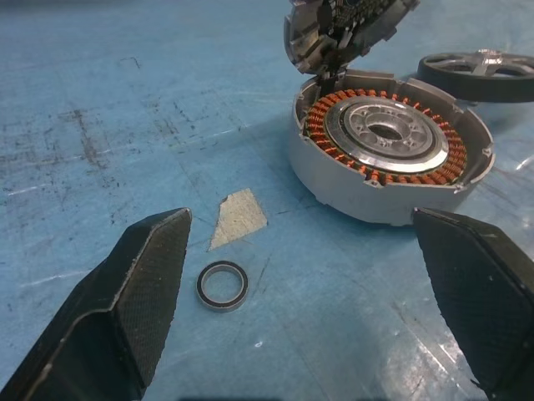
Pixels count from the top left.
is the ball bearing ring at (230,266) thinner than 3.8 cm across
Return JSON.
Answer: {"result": true}
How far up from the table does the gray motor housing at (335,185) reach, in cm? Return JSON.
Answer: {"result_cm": 3.3}
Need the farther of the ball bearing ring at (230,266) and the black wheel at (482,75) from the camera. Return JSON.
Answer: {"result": "black wheel"}
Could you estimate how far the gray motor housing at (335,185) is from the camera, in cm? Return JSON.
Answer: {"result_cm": 13.7}
